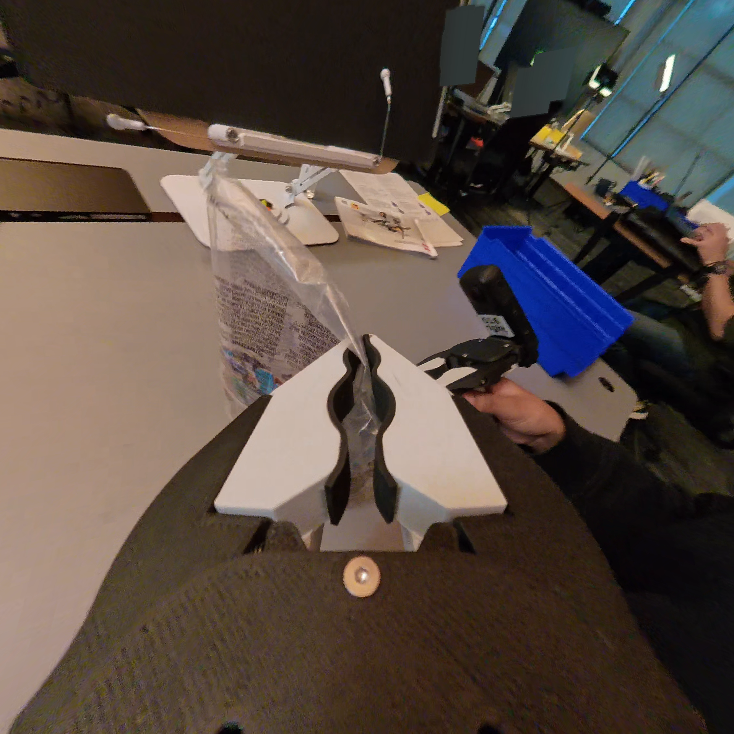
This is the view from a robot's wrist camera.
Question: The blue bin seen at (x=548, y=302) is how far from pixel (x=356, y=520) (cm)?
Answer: approx. 45.5cm

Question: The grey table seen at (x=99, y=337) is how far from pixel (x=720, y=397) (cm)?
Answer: approx. 197.5cm

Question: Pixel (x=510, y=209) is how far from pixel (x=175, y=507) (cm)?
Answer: approx. 457.1cm

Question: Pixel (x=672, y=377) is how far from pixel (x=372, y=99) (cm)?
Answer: approx. 166.6cm

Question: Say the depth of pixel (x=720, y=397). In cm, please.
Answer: approx. 127.2cm

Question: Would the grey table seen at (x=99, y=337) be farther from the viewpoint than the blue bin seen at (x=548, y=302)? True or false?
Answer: false

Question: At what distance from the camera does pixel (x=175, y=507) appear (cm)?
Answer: approx. 6.4cm

